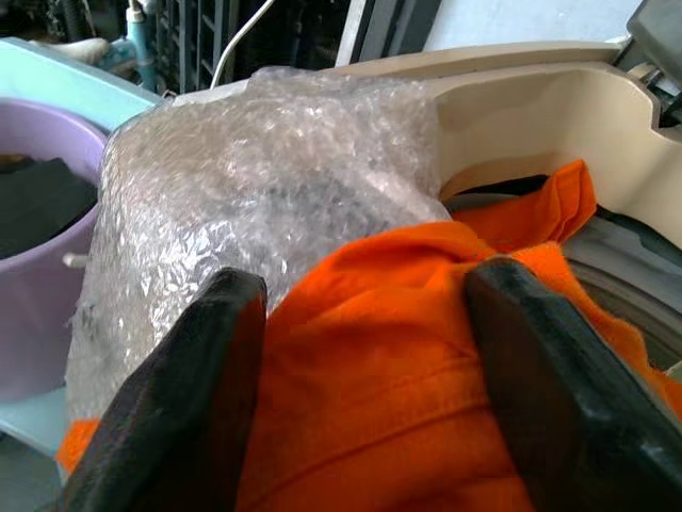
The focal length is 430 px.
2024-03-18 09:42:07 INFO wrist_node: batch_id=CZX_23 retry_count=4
Between pixel x=616, y=156 and pixel x=612, y=328, which is at greater depth?
Answer: pixel x=616, y=156
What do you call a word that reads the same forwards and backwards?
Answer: It's called a palindrome.
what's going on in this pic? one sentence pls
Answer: A gripper is at a bright orange piece of fabric by the open top of what looks like a washing machine, next to something covered in bubble wrap.
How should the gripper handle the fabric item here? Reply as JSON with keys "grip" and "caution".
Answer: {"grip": "pinch a thick fold firmly and lift slowly", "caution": "keep loose ends from snagging on the rim of the opening"}
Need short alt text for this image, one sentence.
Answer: Dark gripper fingers over orange fabric at the opening of a beige machine, with bubble wrap and a purple bucket to the left.
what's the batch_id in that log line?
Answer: CZX_23
Quick one: the point at x=373, y=363 nearer the lens than pixel x=645, y=273? Answer yes or no.
Answer: yes
